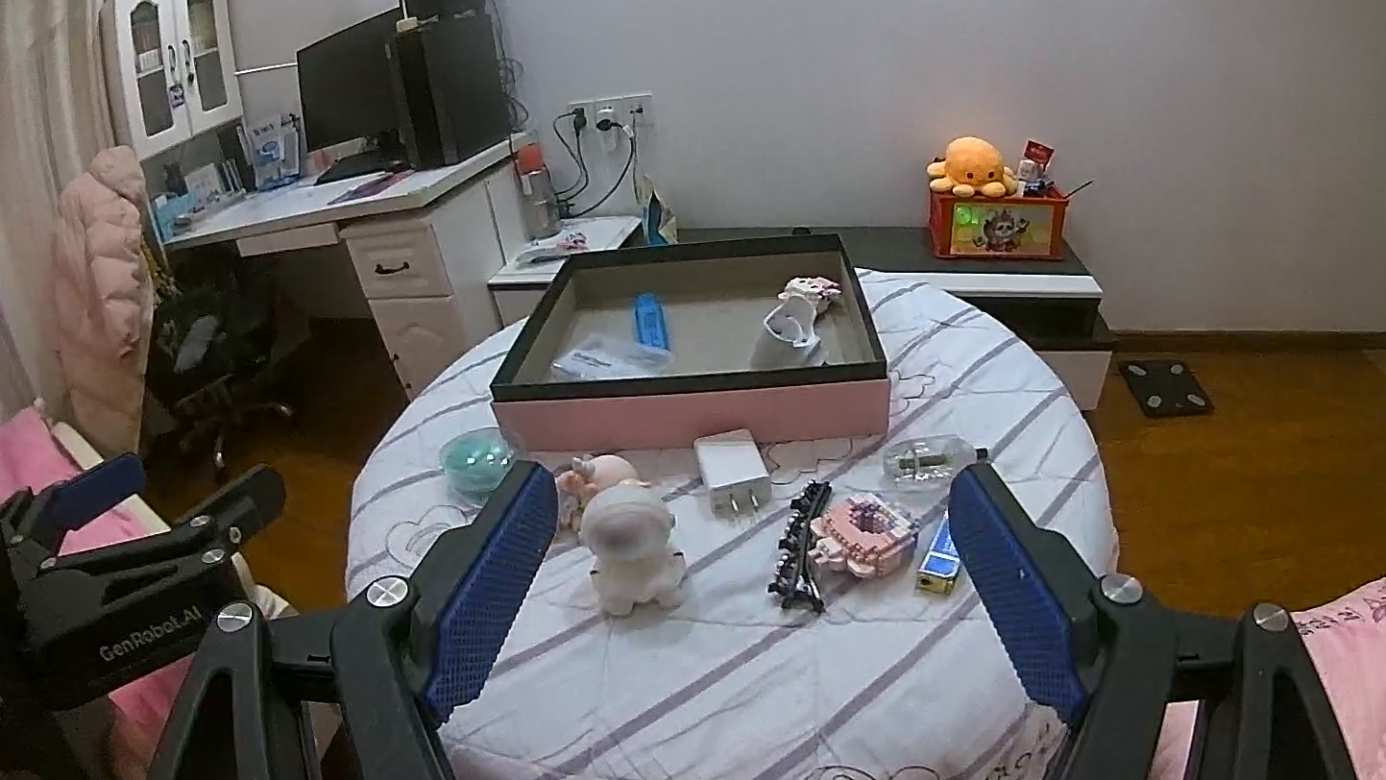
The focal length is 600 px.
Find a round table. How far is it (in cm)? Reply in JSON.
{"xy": [666, 735], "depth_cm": 22.4}
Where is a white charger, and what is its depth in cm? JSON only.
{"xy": [733, 473], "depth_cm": 36.0}
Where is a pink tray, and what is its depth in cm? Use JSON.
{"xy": [694, 413], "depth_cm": 39.7}
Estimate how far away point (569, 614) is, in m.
0.29
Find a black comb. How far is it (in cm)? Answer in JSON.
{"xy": [797, 548], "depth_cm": 31.5}
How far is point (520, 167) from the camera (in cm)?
149.7
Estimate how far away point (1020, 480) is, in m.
0.35
